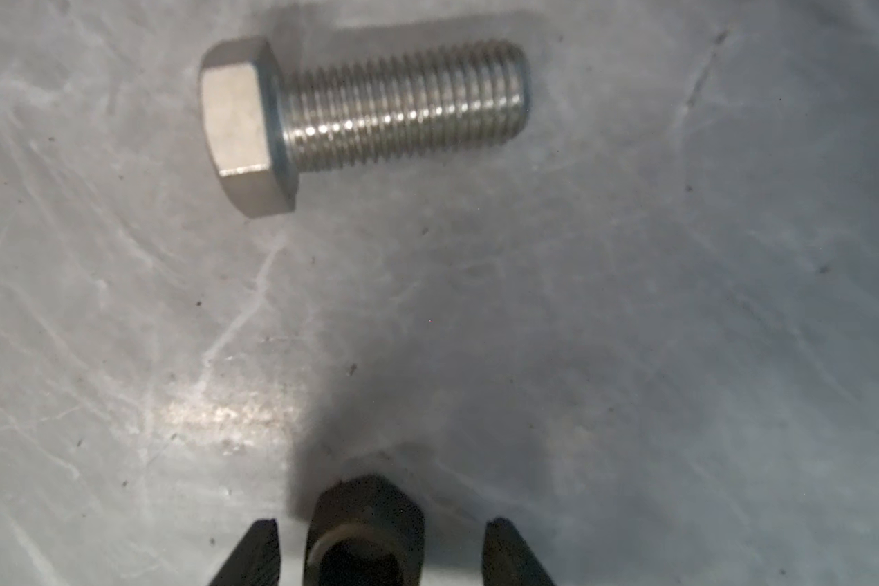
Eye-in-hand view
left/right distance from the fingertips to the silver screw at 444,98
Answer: right by 0.4 inches
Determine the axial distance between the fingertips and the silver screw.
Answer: 0.5 inches
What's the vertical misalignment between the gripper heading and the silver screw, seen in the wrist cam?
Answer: up by 3.1 inches
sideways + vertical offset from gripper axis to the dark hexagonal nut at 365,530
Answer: left by 0.1 inches / up by 0.3 inches
